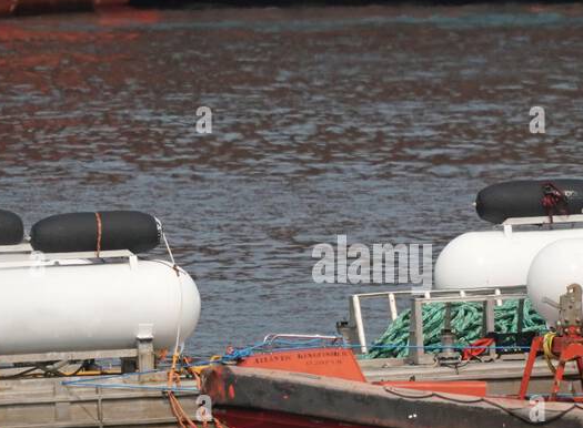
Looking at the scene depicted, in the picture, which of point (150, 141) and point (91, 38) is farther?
point (91, 38)

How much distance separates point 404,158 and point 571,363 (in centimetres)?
1953

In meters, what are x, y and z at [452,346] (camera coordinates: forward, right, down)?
(26.61, 1.59, 1.31)

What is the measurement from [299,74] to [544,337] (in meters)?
31.5

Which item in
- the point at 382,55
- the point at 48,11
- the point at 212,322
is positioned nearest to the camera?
the point at 212,322

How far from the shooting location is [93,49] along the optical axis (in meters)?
61.6

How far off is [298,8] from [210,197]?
3122 centimetres

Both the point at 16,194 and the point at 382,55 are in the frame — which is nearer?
the point at 16,194

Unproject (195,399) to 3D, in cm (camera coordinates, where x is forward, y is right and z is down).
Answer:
(2499, -89, 172)

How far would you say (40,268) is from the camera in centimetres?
2528

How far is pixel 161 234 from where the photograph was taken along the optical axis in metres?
26.2

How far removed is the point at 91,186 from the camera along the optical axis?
139ft

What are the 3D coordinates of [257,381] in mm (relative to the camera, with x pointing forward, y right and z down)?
(24230, -310, 1512)

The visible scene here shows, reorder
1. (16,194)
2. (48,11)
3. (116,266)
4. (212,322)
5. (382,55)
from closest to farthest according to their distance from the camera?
(116,266) → (212,322) → (16,194) → (382,55) → (48,11)

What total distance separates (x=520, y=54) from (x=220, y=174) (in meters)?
17.5

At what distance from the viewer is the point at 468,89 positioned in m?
54.1

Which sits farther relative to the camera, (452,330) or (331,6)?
(331,6)

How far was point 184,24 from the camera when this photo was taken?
6784 cm

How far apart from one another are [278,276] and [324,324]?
332 centimetres

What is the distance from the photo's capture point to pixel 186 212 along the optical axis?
39406 millimetres

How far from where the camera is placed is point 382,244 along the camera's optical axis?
36116mm

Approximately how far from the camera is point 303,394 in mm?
24182

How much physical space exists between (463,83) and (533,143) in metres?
8.48
